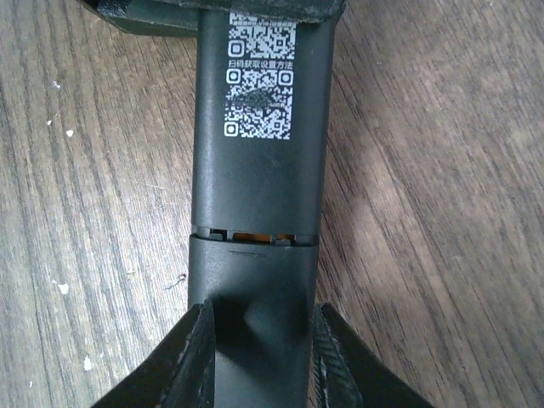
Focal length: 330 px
Compare the depth of the spot at pixel (90, 37) and the spot at pixel (353, 337); which is closer to the camera?
(a) the spot at pixel (353, 337)
(b) the spot at pixel (90, 37)
-> (a) the spot at pixel (353, 337)
Depth reading at the spot at pixel (516, 195)?
(a) 0.063 m
(b) 0.102 m
(c) 0.267 m
(d) 0.165 m
-> (b) 0.102 m
Find the real distance, not the image one, between the spot at pixel (512, 239) and the spot at pixel (516, 195).
-> 0.013 m.
quick q: the spot at pixel (477, 365) under 0.06 m from the cam?
(a) No
(b) Yes
-> (a) No
Report the depth value at the spot at pixel (512, 239).
(a) 0.041 m
(b) 0.064 m
(c) 0.101 m
(d) 0.158 m
-> (c) 0.101 m
Need depth of the spot at pixel (389, 291) from the camera.
(a) 0.108 m
(b) 0.077 m
-> (a) 0.108 m
From this vantage point, how far off is the spot at pixel (473, 370)?
(a) 0.185 m
(b) 0.099 m
-> (b) 0.099 m
